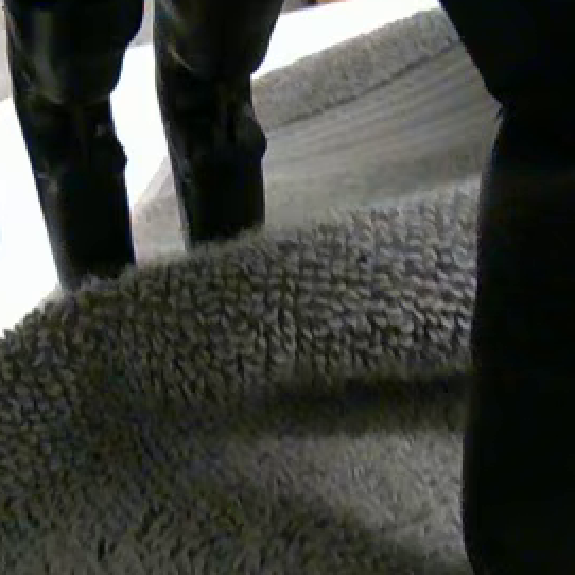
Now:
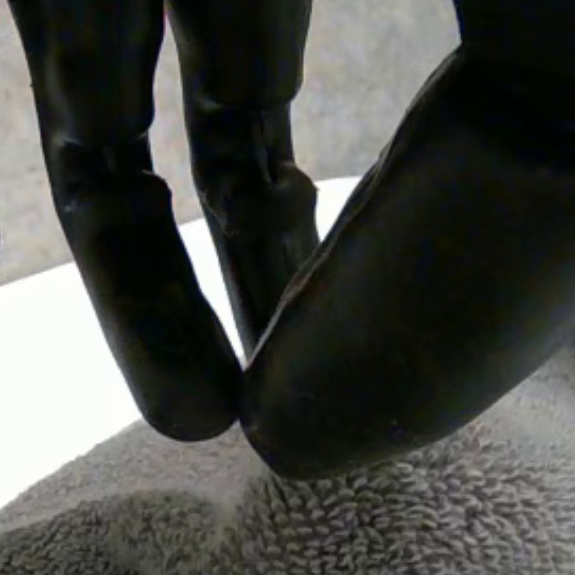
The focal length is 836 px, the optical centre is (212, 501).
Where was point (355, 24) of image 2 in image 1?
out of view
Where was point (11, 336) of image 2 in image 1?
out of view
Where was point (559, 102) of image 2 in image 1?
on the gripper
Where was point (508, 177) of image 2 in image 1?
on the gripper
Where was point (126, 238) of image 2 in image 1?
moved
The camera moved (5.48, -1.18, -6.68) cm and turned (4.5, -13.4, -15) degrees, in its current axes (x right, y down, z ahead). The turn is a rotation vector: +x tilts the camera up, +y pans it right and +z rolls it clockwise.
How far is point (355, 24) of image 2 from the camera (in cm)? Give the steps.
Same point in image 1: out of view, so can't triangulate
Depth by eye ≈ 89.6 cm
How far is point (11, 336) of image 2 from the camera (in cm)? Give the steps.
Same point in image 1: out of view, so can't triangulate
Depth by eye ≈ 55.8 cm
